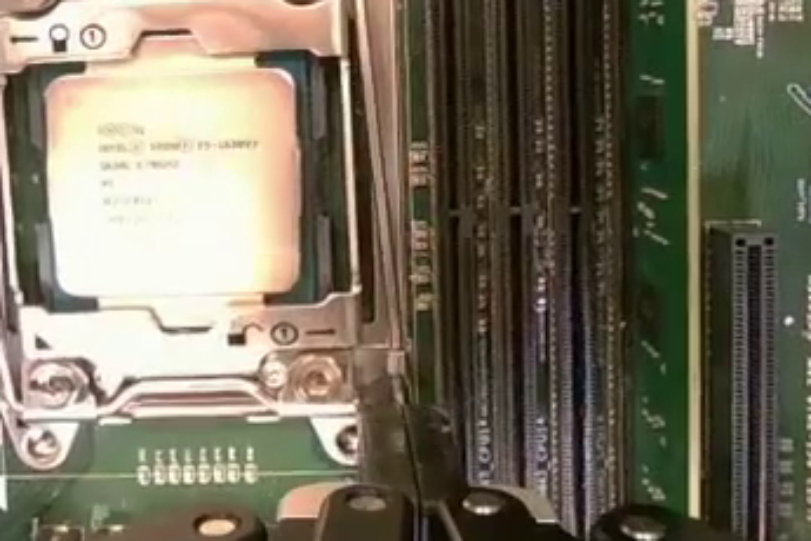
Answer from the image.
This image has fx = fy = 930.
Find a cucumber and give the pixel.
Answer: cucumber not visible
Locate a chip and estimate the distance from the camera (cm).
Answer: column 168, row 177, 15.5 cm
